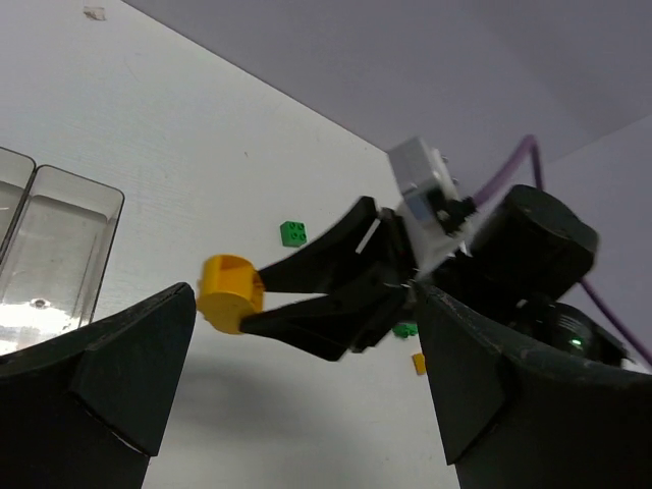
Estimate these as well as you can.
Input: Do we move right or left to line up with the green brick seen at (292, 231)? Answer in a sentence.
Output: To reach the green brick seen at (292, 231), the hand has to go left.
